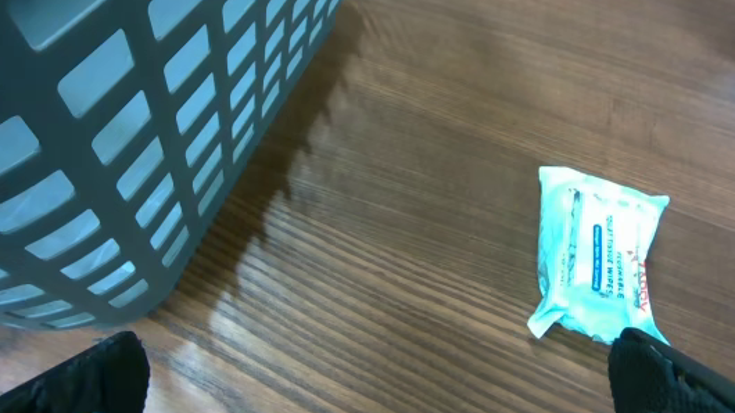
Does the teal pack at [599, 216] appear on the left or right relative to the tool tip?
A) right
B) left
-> A) right
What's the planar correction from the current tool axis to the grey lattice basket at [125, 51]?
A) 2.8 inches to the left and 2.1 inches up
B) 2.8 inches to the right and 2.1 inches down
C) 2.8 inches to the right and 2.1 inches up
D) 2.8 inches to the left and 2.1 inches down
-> A) 2.8 inches to the left and 2.1 inches up
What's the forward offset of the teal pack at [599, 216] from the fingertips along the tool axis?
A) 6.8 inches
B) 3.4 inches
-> A) 6.8 inches
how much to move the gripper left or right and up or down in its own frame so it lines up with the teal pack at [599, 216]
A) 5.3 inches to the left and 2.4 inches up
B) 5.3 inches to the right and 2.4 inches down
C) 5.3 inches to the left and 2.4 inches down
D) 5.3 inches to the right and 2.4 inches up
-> B) 5.3 inches to the right and 2.4 inches down
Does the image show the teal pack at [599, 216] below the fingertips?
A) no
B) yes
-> A) no
